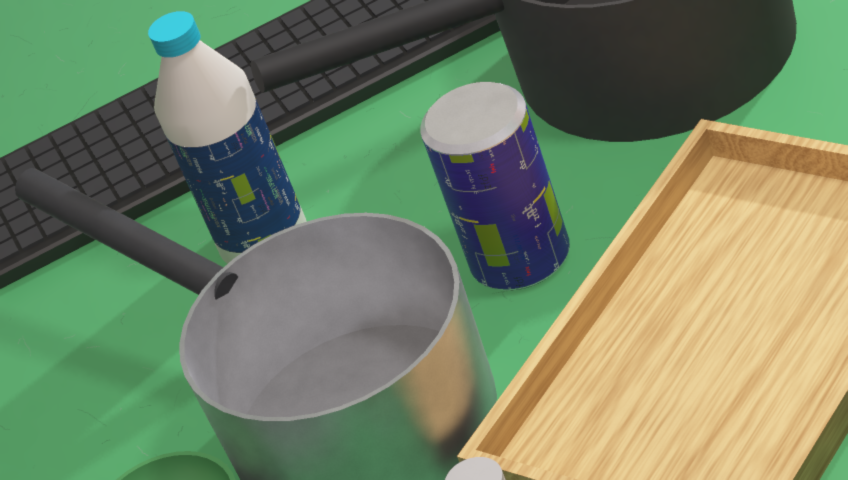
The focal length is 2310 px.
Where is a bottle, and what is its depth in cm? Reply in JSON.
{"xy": [220, 140], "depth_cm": 146.8}
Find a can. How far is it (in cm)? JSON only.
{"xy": [496, 185], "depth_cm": 139.0}
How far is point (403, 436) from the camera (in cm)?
130.3
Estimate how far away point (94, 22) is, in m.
1.819
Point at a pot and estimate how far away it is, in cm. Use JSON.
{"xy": [317, 341], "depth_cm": 145.6}
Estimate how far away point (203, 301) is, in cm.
138.1
